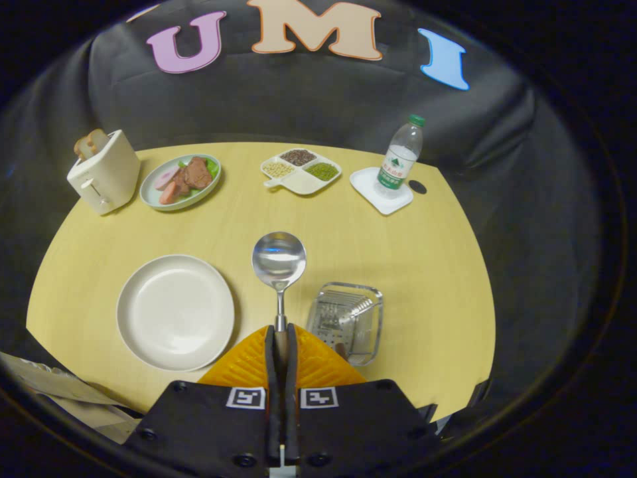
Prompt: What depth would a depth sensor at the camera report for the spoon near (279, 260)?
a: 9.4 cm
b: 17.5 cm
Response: b

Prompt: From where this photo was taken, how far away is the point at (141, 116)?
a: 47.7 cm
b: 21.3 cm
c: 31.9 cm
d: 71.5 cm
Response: a

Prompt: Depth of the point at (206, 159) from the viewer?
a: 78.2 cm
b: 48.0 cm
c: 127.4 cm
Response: b

